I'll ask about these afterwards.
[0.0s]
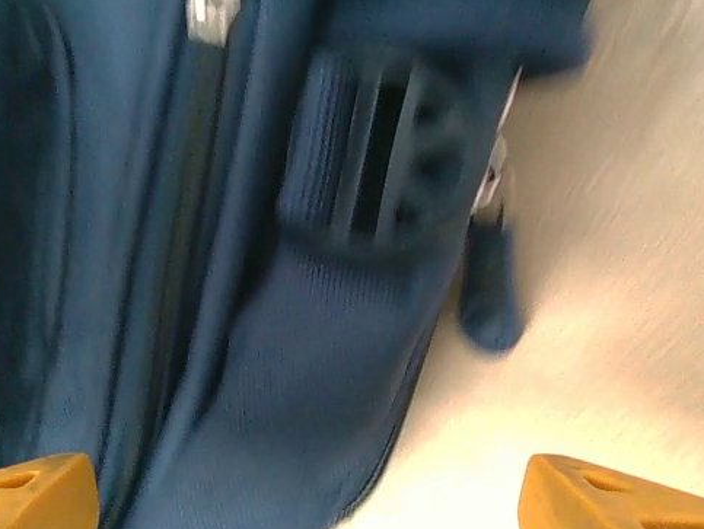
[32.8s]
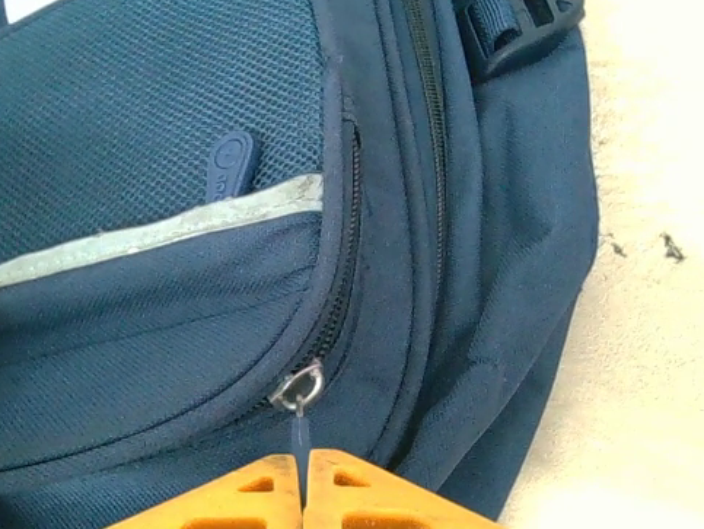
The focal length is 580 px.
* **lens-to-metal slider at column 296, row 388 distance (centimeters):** 12
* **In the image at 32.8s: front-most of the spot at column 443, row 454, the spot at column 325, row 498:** spot at column 325, row 498
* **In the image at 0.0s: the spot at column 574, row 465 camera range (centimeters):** 9
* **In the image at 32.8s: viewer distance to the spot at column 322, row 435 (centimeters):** 13
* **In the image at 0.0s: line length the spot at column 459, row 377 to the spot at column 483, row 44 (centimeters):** 7
